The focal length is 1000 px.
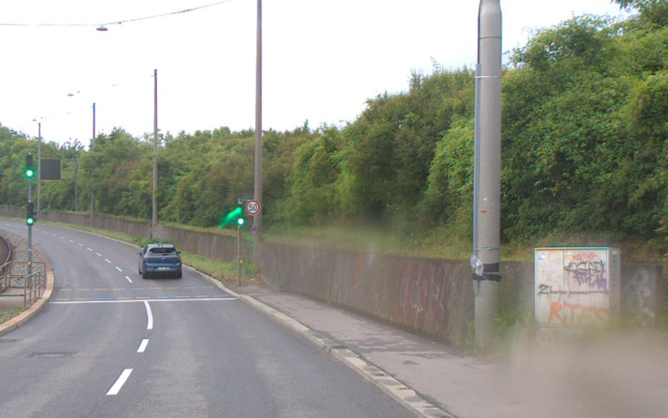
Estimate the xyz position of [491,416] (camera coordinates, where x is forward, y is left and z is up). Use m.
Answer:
(9.39, -1.47, -1.85)

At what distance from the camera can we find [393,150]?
87.4 feet

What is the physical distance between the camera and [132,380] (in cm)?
1307

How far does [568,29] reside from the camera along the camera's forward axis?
18.0m

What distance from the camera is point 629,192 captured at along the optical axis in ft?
55.2

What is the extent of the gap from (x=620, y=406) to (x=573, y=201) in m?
8.79

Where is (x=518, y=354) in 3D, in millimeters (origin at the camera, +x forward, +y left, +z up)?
(14471, -2648, -1993)

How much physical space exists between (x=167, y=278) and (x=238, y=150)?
1790cm

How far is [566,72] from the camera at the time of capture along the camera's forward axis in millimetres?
18089

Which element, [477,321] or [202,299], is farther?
[202,299]

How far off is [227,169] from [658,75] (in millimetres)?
37471

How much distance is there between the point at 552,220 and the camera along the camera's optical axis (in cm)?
1879

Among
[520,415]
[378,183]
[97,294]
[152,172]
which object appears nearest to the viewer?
[520,415]

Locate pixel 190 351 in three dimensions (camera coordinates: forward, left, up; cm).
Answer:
(1711, 250, -236)

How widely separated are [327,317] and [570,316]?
9.45 metres

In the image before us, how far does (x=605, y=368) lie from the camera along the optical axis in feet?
41.7

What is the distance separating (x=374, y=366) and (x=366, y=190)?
59.5ft

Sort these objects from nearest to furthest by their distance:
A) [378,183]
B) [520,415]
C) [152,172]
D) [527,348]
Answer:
[520,415] → [527,348] → [378,183] → [152,172]

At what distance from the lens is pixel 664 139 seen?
1584cm

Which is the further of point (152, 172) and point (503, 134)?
point (152, 172)

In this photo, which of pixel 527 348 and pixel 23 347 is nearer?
pixel 527 348

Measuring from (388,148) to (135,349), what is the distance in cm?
1087

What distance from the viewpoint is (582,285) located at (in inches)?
577
